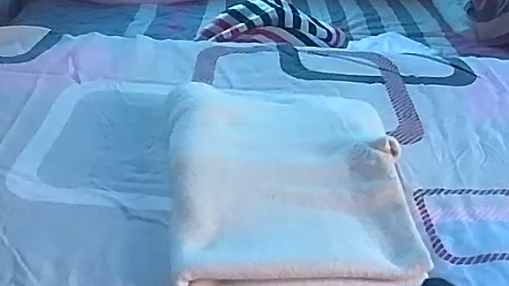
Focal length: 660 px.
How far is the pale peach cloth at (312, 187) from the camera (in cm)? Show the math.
True span ≈ 18.4 cm
Edge pixels: (169, 191), (405, 185)
Span in pixels = √((405 - 169)² + (191 - 185)²) = 236 px
Distance = focal length · true span / span in pixels = 660 · 18.4 / 236 = 51.5 cm
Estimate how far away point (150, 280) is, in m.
0.450
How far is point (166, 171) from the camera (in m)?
0.583
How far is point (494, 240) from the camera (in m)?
0.481
